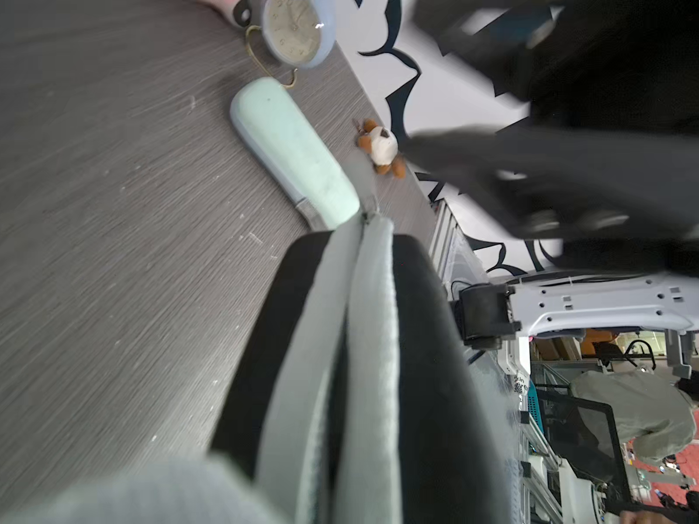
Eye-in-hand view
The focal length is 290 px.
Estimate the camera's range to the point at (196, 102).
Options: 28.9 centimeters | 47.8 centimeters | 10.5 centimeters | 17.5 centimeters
28.9 centimeters
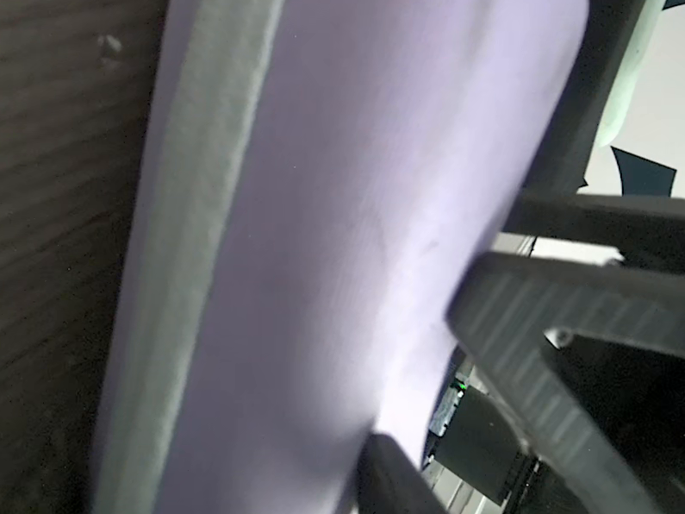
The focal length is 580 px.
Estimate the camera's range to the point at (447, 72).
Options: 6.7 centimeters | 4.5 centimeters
6.7 centimeters
